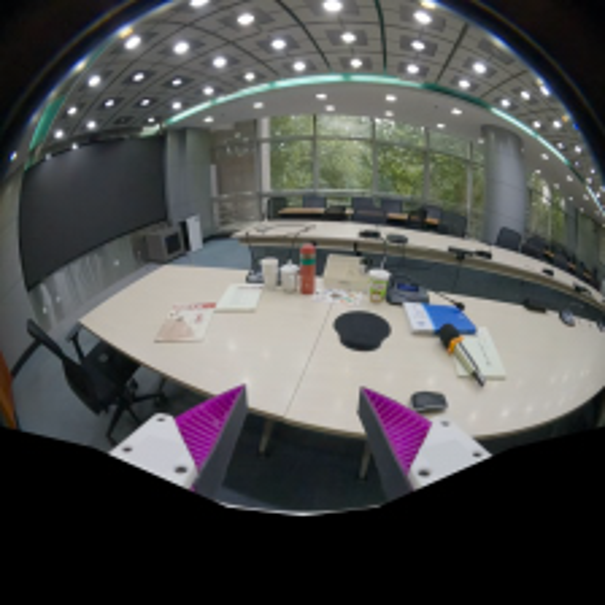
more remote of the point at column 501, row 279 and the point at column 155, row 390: the point at column 501, row 279
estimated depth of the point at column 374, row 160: 4.50 metres
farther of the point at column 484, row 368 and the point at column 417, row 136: the point at column 417, row 136
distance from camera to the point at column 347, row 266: 1.16 metres
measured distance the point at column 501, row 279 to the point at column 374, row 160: 3.88 metres
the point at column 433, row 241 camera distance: 2.07 metres
